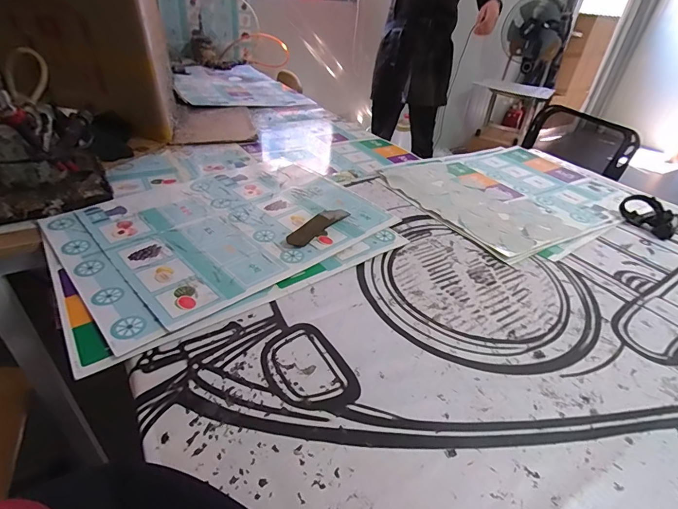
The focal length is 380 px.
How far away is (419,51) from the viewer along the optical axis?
5.371ft

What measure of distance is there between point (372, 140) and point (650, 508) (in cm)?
99.0

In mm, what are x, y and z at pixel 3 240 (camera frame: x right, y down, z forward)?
(-540, -22, 603)

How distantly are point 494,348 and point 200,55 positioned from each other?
196.8 centimetres

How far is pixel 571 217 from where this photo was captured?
31.48 inches

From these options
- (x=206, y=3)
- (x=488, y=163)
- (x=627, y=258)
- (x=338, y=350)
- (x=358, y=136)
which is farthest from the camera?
(x=206, y=3)

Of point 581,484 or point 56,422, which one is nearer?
point 581,484

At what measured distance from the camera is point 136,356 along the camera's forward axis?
0.442m

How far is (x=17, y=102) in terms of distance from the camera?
64.5 centimetres

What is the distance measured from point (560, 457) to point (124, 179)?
2.900ft

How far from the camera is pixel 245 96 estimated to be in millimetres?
1410

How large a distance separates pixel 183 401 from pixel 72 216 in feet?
1.438

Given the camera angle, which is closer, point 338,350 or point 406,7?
point 338,350

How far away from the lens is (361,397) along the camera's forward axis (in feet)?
1.395

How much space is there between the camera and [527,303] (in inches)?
22.47

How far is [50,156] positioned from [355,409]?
633mm

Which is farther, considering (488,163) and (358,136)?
(358,136)

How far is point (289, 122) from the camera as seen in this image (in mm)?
1212

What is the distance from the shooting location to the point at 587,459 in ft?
1.248

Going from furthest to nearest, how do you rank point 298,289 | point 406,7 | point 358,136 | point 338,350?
1. point 406,7
2. point 358,136
3. point 298,289
4. point 338,350

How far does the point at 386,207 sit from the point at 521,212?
0.289 meters

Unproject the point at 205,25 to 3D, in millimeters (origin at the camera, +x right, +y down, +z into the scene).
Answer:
(-669, -1142, 1872)

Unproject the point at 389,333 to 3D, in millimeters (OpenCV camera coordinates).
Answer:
(69, 107, 507)
